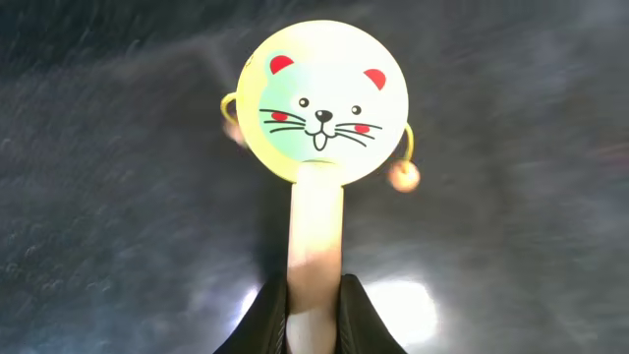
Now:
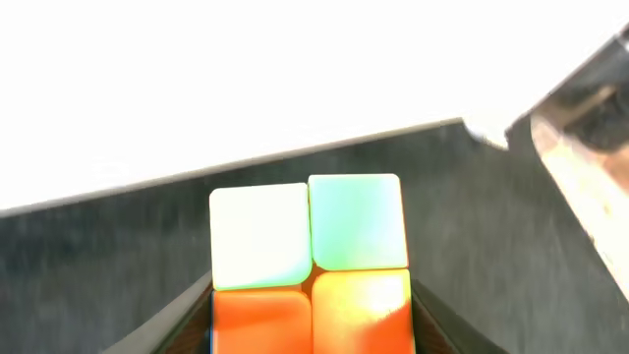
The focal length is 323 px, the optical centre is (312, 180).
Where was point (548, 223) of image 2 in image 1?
out of view
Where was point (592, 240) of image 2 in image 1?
out of view
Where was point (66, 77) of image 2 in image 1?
out of view
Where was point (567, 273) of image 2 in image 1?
out of view
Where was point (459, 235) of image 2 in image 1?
out of view
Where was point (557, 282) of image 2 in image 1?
out of view
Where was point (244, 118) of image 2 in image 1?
out of view
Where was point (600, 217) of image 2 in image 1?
out of view
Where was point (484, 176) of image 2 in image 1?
out of view
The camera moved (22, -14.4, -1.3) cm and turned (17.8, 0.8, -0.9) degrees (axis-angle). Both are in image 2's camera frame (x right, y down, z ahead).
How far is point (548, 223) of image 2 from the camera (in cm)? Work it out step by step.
In image 1: out of view, so can't triangulate
Depth ≈ 31.2 cm
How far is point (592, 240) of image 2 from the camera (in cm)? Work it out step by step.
In image 1: out of view, so can't triangulate
Depth ≈ 30.7 cm
